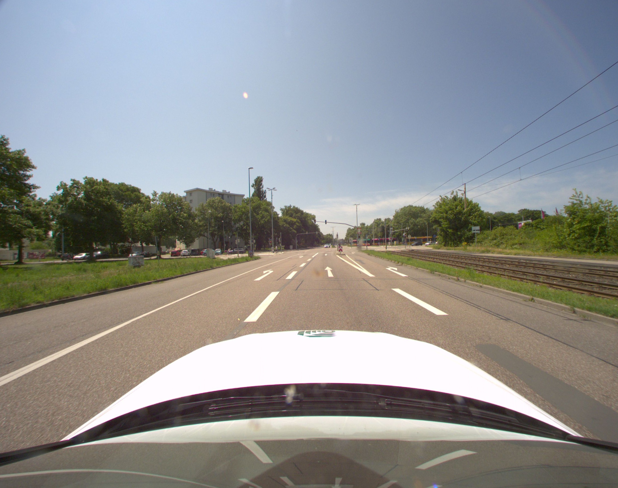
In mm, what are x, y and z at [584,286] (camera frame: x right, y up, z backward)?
(9561, -1527, -8160)

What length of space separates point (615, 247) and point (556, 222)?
1024 cm

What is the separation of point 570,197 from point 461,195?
22300mm

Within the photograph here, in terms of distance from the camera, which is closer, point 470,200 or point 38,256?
point 470,200

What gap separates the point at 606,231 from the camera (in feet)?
59.3

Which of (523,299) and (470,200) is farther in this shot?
(470,200)

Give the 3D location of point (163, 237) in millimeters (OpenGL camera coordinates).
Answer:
(-23850, 853, -36874)

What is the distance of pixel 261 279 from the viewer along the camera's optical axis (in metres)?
10.9

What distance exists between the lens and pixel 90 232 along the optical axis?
35.1 m

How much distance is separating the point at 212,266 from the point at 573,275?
21.2 meters

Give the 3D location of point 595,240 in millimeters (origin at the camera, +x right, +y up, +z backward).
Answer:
(22755, 148, -18618)

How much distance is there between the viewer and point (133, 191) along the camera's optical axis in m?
66.1

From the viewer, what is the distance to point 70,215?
112 feet

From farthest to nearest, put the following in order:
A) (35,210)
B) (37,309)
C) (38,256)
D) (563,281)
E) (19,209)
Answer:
(38,256) > (19,209) > (35,210) > (563,281) > (37,309)

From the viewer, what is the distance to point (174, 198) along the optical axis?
4005 centimetres

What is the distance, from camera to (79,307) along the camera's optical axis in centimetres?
694

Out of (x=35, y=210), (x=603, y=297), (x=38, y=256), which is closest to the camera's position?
(x=603, y=297)

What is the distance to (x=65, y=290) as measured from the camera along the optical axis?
28.3 feet

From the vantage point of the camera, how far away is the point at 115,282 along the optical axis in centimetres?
1013

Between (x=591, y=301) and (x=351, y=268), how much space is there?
9900 mm

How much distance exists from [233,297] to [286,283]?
8.62 ft

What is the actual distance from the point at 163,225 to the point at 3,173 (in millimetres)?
15648
